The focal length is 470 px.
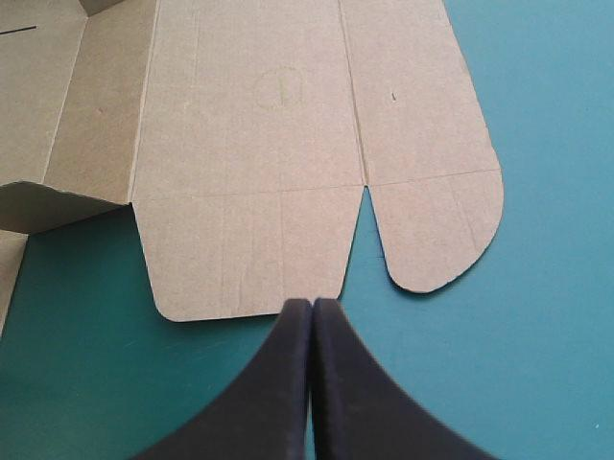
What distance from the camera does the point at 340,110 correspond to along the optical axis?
13.42 inches

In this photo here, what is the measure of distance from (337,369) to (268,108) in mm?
289

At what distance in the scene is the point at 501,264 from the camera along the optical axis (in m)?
0.266

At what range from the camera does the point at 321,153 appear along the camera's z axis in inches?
12.78

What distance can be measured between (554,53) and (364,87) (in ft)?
0.431

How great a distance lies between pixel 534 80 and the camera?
1.056 feet

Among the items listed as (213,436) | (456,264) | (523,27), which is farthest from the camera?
(523,27)

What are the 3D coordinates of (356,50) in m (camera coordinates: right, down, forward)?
(0.039, -0.123, 0.371)

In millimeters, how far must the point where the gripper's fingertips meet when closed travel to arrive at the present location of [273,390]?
45

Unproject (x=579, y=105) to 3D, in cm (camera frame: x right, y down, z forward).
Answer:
(17.6, -6.5, 30.7)

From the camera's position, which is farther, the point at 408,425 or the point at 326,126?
the point at 326,126

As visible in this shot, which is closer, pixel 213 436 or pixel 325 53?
pixel 213 436

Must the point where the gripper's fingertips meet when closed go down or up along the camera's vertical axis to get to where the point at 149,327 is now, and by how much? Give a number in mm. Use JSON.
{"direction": "down", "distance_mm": 44}

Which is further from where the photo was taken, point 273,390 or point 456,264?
point 456,264

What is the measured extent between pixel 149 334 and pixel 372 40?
0.888ft

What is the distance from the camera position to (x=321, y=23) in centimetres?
39.3

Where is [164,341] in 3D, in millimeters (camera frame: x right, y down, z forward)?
(-88, 83, 296)

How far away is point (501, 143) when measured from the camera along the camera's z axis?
30.3 centimetres

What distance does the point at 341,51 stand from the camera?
37.2cm

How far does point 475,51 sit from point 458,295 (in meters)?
0.183

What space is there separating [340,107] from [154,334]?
19.8cm

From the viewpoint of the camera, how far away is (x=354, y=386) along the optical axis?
7.9 centimetres

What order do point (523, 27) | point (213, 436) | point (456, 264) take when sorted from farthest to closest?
point (523, 27)
point (456, 264)
point (213, 436)

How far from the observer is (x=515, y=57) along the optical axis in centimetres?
33.3

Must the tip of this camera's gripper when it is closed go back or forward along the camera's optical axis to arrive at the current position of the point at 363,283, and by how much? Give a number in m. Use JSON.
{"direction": "forward", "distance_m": 0.151}

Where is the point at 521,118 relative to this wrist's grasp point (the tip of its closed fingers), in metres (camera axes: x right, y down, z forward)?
(0.138, -0.090, 0.186)

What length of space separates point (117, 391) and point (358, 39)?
11.90 inches
